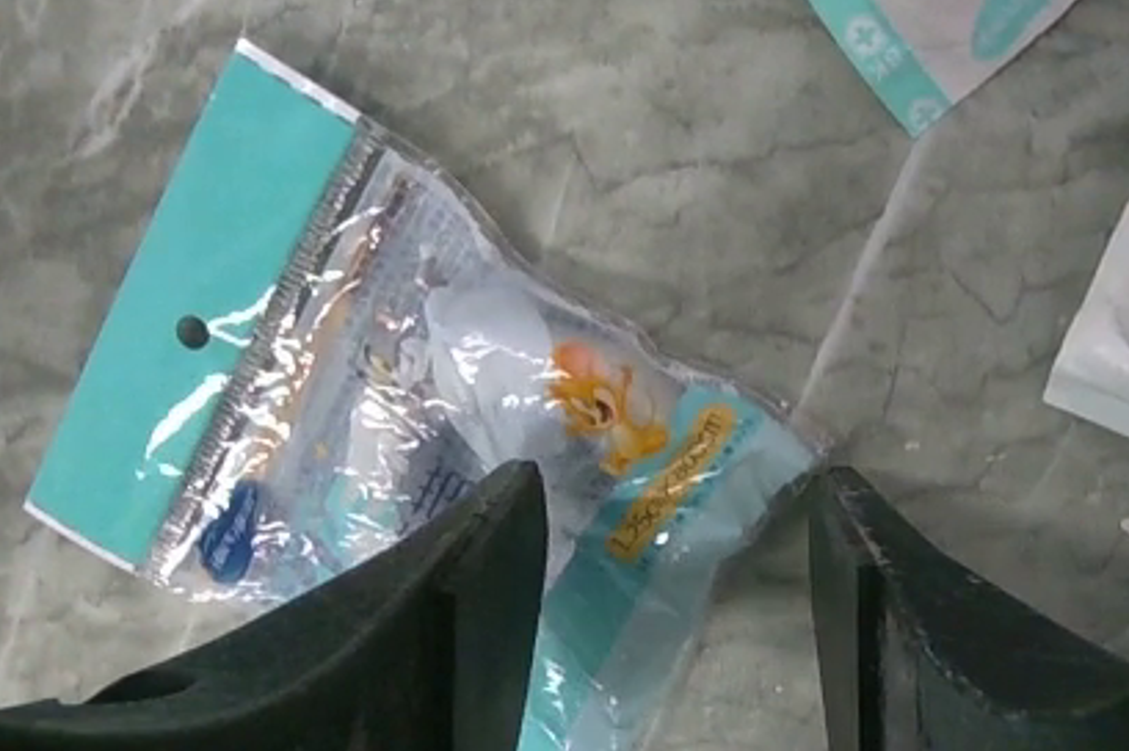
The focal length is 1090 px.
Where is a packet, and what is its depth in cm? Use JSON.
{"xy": [327, 349], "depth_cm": 15.1}
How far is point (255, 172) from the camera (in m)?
0.147
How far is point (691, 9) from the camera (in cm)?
14.3
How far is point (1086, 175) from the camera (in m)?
0.140
